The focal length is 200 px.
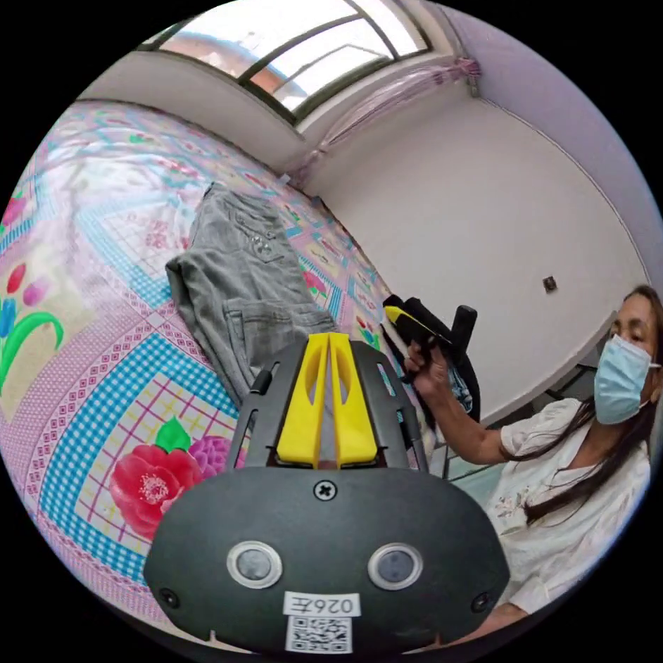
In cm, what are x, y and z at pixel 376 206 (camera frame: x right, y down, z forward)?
(30.4, -86.2, 119.6)

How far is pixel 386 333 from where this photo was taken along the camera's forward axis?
0.684 metres

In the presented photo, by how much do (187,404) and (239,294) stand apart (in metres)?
0.150

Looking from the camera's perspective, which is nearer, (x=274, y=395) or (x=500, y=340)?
(x=274, y=395)

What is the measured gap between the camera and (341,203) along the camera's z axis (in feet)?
4.413

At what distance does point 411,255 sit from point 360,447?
123.9 centimetres

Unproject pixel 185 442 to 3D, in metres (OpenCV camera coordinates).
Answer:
(-0.128, 0.094, 0.127)

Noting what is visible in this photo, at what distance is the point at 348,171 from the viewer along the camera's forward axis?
1.283m

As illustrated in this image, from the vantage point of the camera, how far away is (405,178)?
1.054 metres

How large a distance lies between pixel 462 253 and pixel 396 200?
0.549m

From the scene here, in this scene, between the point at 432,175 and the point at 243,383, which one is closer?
the point at 243,383

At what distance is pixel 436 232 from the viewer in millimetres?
993

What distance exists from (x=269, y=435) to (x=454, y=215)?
134.4 cm

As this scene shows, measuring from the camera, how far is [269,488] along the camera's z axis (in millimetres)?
44

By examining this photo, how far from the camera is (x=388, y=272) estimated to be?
3.883 ft

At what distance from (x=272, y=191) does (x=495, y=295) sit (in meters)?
1.235

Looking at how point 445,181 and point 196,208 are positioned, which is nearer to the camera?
point 196,208

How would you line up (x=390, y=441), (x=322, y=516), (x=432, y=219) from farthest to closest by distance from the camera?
(x=432, y=219), (x=390, y=441), (x=322, y=516)

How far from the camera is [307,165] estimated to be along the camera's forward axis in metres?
1.154

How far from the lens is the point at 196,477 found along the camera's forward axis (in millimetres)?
115

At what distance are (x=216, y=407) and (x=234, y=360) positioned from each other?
5.3 centimetres

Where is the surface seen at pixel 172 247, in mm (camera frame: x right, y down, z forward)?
(-238, -129, 227)

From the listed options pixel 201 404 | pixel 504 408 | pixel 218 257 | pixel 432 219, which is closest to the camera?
pixel 201 404
